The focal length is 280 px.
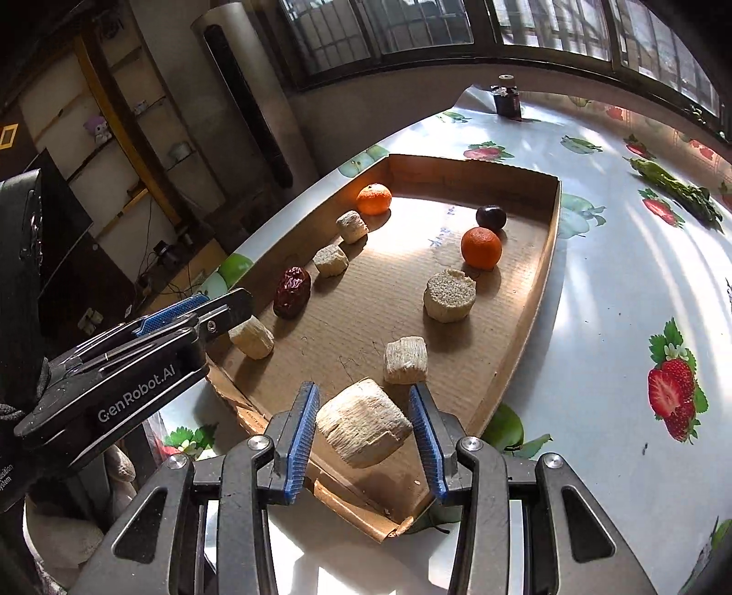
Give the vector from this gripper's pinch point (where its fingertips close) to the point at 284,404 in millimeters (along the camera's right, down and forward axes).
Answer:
(-53, 23, 49)

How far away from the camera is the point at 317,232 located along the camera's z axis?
267 millimetres

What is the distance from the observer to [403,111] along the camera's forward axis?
1204 mm

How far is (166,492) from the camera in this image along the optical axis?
5.1 centimetres

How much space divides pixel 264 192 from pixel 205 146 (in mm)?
662

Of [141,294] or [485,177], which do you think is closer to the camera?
[485,177]

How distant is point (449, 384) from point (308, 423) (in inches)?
3.60

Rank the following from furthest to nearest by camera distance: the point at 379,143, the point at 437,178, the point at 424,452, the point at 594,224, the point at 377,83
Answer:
the point at 377,83 → the point at 379,143 → the point at 437,178 → the point at 594,224 → the point at 424,452

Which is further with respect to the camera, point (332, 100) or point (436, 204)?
point (332, 100)

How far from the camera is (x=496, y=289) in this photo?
0.184 metres

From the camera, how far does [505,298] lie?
0.584 ft

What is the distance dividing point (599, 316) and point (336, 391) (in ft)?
0.632

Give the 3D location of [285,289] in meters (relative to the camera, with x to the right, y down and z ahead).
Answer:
(-0.060, -0.020, 0.213)

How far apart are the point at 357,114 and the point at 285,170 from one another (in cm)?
60.9

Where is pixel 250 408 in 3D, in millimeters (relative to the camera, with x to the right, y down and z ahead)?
(-73, 61, 167)

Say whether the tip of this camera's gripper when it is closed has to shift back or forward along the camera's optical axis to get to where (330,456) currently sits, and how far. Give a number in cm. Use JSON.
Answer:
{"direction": "forward", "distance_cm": 1.9}

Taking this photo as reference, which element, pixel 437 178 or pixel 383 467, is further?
pixel 437 178

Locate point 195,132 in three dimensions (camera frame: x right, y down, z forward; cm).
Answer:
(-106.3, -117.6, 127.3)

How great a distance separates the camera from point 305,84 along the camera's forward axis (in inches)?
57.00

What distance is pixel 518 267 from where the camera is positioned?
190mm

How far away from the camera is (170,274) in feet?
4.422

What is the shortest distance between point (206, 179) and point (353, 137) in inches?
39.94

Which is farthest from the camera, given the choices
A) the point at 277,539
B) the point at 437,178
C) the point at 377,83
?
the point at 377,83

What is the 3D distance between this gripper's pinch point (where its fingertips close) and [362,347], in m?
0.060

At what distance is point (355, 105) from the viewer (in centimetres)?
132.8

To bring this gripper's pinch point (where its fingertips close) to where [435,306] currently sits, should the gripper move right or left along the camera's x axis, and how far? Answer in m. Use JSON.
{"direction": "right", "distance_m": 0.044}

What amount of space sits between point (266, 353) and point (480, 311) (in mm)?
157
